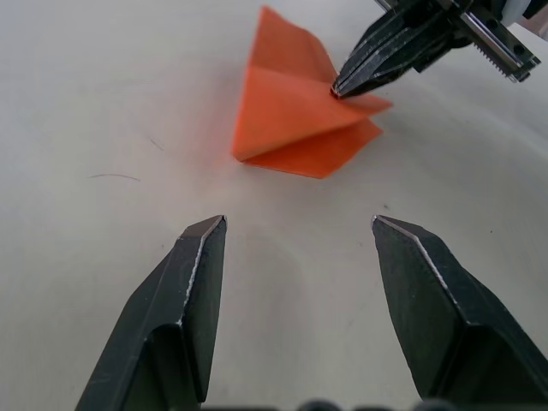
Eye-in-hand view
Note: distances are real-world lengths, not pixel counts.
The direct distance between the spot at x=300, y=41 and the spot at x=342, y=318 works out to 182 mm.
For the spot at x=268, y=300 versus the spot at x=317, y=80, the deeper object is the spot at x=317, y=80.
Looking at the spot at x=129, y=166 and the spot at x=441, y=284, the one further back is the spot at x=129, y=166.
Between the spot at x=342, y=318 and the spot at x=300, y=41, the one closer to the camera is the spot at x=342, y=318.
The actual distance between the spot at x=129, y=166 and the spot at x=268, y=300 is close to 91 mm.
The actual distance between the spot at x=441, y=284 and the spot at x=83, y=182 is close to 146 mm.
